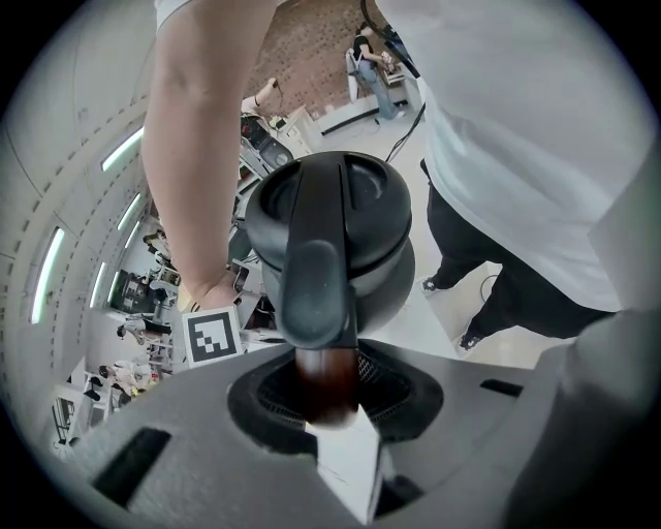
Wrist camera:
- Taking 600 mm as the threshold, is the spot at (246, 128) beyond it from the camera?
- yes
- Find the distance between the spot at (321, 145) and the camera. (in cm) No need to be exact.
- roughly 236 cm
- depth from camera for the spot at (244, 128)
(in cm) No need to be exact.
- roughly 136 cm
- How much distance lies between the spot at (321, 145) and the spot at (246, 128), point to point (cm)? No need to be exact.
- roughly 138 cm
